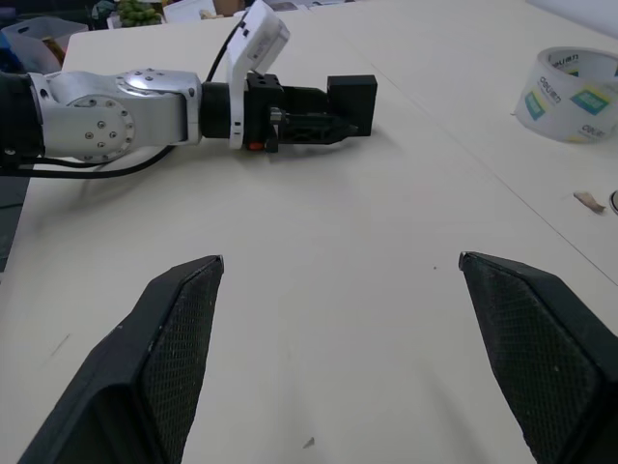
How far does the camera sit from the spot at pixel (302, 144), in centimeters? 34.6 cm
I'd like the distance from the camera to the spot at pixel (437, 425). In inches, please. 7.4 in
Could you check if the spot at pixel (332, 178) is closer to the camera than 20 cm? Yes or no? no
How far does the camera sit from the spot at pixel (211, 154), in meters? 0.353 m
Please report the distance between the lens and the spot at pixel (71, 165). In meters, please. 0.318 m
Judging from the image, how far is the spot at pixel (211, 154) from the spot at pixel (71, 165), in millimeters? 116 mm
